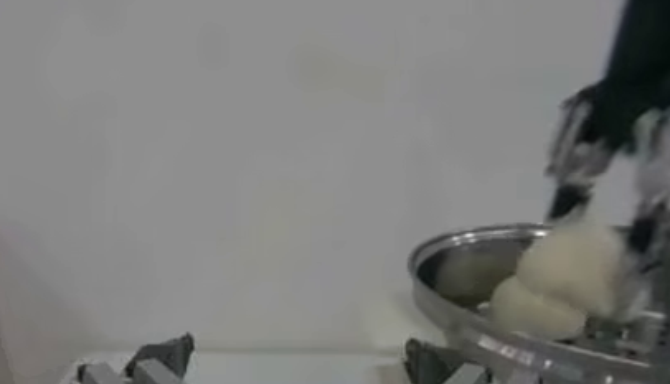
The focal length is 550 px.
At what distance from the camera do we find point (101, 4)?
2.107ft

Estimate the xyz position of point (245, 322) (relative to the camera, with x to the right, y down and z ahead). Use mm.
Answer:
(-120, 172, 705)

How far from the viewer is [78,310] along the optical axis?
695 millimetres

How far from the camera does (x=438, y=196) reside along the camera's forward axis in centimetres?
69.2

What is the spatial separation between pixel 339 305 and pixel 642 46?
1.579 feet

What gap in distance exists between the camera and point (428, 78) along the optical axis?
67.1 centimetres

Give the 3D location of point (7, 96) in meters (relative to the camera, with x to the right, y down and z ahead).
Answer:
(-0.413, -0.121, 0.652)

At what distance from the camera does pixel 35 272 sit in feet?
2.25

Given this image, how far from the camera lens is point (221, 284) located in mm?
697

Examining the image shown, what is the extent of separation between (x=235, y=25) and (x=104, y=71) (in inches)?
6.74

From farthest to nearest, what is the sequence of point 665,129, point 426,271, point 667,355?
point 667,355
point 426,271
point 665,129

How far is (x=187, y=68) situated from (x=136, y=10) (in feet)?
0.30

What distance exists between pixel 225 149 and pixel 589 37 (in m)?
0.45

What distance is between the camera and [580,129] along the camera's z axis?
0.36 m

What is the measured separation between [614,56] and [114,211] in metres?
0.57

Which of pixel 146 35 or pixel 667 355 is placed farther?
pixel 146 35

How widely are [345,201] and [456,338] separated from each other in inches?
15.00

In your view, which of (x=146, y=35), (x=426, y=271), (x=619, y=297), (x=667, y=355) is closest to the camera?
(x=619, y=297)

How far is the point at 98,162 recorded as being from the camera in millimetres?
668

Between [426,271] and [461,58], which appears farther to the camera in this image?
[461,58]

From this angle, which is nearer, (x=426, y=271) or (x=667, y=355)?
(x=426, y=271)

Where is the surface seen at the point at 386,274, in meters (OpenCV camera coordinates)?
(0.065, 0.106, 0.704)

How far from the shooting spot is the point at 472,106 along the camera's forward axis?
2.224 feet
